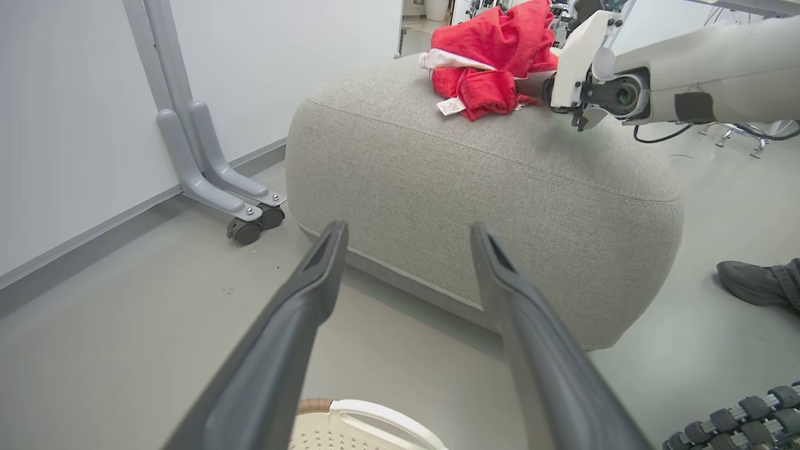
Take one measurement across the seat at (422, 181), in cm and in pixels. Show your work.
Actual size ≈ 52.3 cm
Edges: (289, 133), (670, 270)
Size in pixels = sqrt((670 - 289)^2 + (270 - 133)^2) = 405 px
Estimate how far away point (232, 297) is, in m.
0.531
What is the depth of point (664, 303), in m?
0.628
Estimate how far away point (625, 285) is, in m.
0.340
